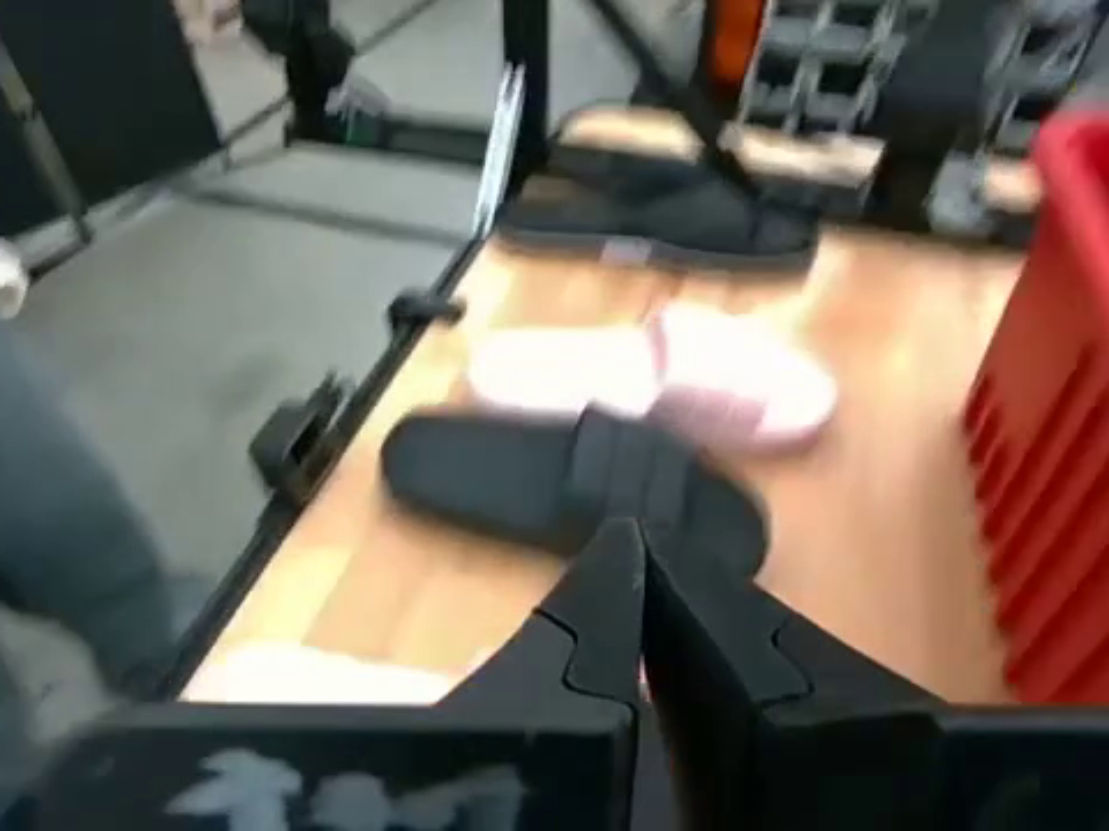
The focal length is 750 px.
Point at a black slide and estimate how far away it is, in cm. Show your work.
Position in the image: (520, 481)
Edges: (383, 462), (755, 500)
Size in pixels = sqrt((755 - 383)^2 + (500 - 462)^2) = 374 px
True size: about 22.8 cm
Depth = focal length * true size / size in pixels = 750 * 22.8 / 374 = 45.7 cm
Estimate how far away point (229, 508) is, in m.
1.364
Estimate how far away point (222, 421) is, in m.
1.524
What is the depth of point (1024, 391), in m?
0.416
